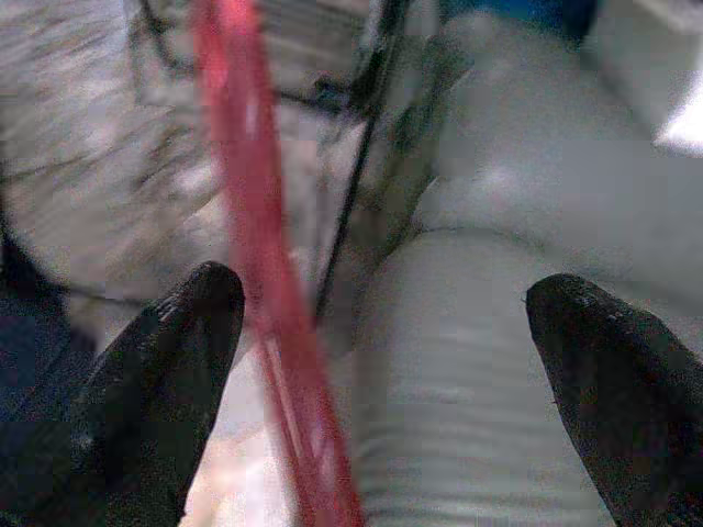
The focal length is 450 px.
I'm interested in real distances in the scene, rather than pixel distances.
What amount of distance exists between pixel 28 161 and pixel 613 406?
111.5 cm

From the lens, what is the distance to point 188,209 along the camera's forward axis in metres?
0.94

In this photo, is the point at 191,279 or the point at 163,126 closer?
the point at 191,279

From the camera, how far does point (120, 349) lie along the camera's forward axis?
0.223ft

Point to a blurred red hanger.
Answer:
(258, 276)

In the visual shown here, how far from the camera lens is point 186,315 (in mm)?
74

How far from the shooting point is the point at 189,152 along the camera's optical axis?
103.2cm

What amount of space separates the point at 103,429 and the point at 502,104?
0.48m

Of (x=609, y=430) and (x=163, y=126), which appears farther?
(x=163, y=126)

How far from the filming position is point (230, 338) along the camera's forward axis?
3.69 inches

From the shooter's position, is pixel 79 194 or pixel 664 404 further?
pixel 79 194

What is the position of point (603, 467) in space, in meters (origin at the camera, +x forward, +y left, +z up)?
(0.076, -0.044, -0.037)

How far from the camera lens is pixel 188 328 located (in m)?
0.07

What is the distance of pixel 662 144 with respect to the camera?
0.48 metres

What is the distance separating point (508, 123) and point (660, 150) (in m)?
0.18

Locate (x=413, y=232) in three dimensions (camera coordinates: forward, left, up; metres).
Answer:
(0.525, -0.074, 0.027)

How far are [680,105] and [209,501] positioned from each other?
783 millimetres

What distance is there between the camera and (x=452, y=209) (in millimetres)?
468
